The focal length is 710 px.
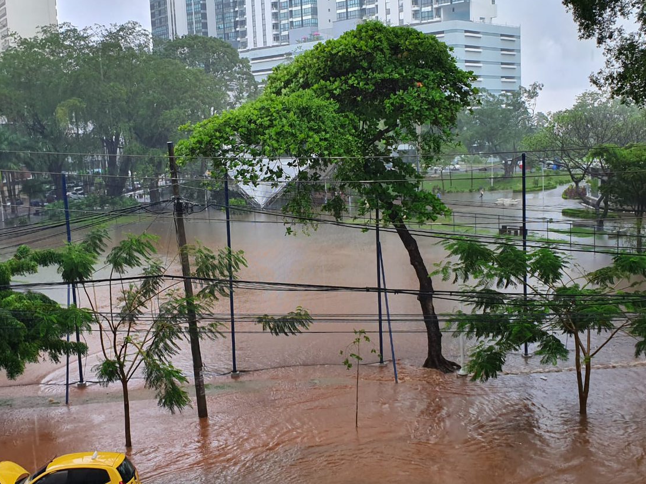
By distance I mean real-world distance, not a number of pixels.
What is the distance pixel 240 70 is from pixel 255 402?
4648cm

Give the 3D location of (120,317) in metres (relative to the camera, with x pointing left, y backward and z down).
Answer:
(3.55, -12.46, 1.31)

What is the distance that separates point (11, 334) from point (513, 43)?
2816 inches

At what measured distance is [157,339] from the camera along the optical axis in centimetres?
1244

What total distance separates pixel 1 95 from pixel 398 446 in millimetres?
38922

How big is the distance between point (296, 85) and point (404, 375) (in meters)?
7.10

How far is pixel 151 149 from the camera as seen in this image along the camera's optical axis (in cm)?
4649

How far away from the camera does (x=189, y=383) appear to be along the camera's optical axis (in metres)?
17.1

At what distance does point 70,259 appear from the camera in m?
13.2

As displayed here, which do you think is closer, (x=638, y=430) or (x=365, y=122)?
(x=638, y=430)

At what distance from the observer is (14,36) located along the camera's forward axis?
164 feet

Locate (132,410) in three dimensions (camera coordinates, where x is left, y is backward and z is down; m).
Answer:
(4.00, -14.94, 3.55)

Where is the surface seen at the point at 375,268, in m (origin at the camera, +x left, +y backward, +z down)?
(-2.22, -30.18, 1.12)

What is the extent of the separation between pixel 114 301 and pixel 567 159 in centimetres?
2809

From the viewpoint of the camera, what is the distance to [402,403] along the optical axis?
48.2 ft

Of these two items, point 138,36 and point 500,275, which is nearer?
point 500,275

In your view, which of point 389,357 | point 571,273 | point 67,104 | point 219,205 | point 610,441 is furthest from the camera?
point 67,104

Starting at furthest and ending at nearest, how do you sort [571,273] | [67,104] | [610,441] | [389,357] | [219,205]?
[67,104]
[571,273]
[389,357]
[219,205]
[610,441]

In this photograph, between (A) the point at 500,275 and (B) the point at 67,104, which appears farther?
(B) the point at 67,104

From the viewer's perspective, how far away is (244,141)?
14.5m

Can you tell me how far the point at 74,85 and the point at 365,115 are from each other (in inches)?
1304

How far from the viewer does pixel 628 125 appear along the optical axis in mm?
46376

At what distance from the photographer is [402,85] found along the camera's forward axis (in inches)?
627
